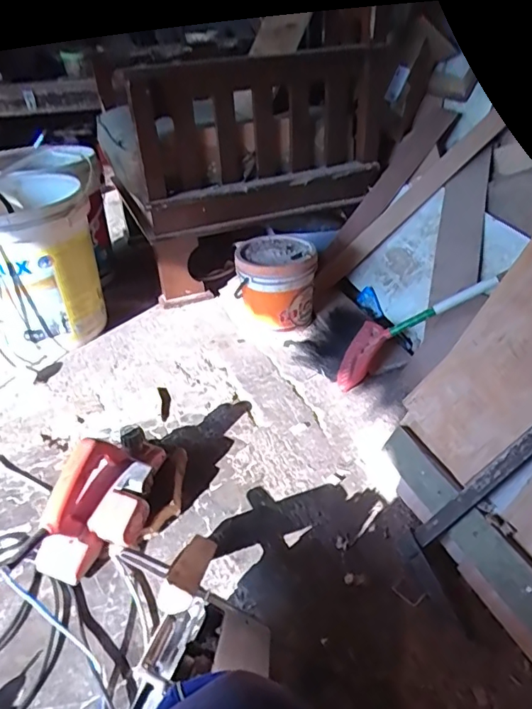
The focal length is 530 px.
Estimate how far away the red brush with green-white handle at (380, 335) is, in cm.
117.1
